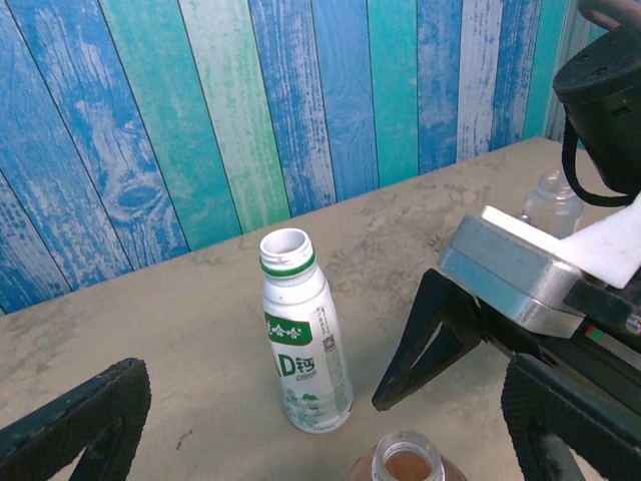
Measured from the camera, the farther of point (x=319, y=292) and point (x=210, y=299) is point (x=210, y=299).
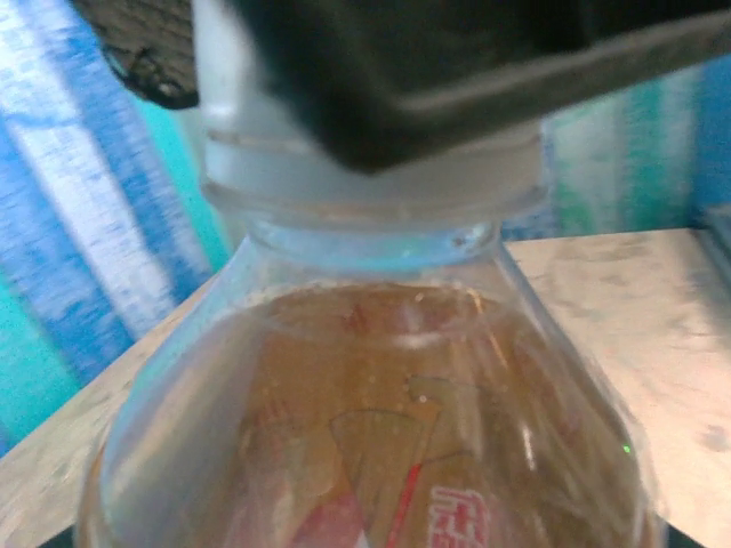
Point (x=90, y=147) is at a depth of 605 mm.
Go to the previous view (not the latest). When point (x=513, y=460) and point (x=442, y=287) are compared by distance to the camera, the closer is point (x=442, y=287).
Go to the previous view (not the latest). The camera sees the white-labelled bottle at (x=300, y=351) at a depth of 298 mm.
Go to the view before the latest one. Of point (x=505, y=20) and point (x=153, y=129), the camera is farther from point (x=505, y=20).
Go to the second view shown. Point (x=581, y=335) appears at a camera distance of 419 mm.
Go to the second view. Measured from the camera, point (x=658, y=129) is 550 mm away.
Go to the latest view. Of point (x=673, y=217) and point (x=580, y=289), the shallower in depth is point (x=580, y=289).
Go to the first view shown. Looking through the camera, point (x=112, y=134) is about 552 mm away.
